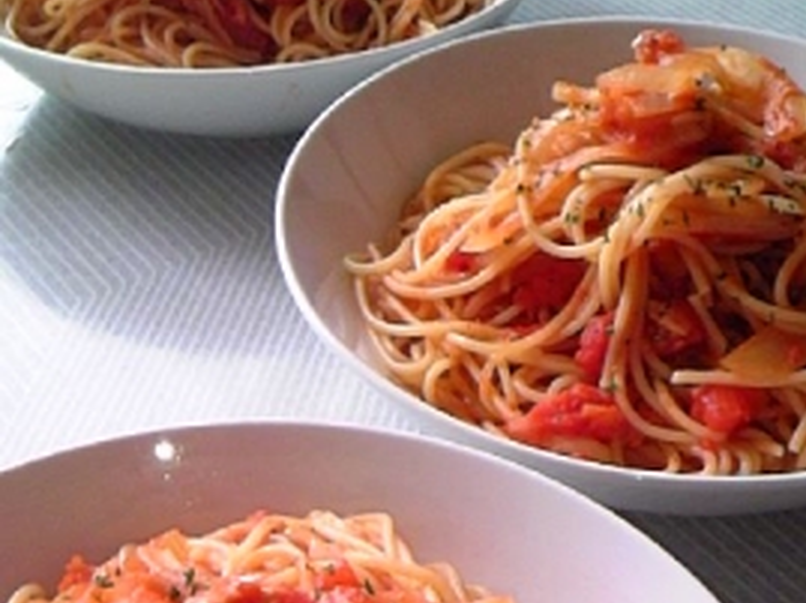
Can u tell how long the tomato chunk at (570, 418) is
Report lengths in inches.

Roughly 1.7 inches.

How far away does the tomato chunk at (570, 418) sit from the point where this was shot, in inches?

The depth is 31.9 inches.

